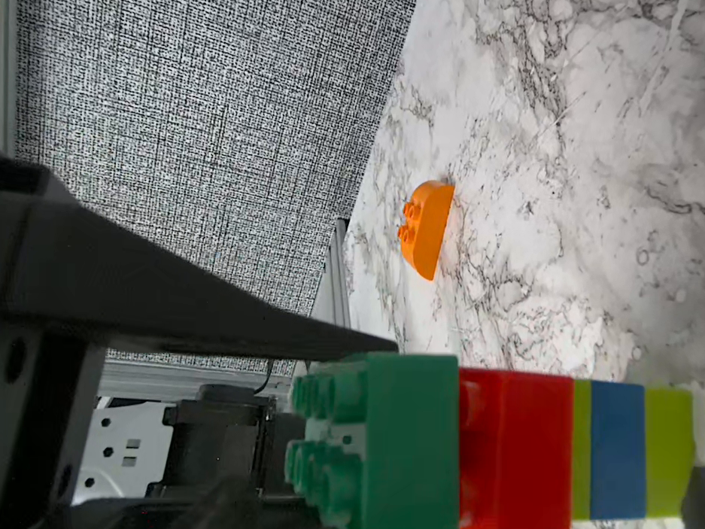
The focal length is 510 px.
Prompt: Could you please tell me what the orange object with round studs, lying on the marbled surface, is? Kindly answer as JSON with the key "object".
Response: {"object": "toy building brick"}

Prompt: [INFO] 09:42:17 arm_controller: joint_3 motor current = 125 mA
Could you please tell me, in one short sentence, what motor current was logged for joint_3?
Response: The logged motor current for joint_3 was 125 mA.

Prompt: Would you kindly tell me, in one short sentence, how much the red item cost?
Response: I'm sorry, but I can't tell its price from the photo.

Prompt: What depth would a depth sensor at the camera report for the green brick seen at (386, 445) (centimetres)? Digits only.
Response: 10.4

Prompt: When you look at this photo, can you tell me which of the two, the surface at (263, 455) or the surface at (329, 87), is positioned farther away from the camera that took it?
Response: surface at (329, 87)

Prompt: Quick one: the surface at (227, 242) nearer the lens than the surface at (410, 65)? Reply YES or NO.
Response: NO.

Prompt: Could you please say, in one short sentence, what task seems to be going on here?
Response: The gripper seems to be handling a stack of toy building bricks.

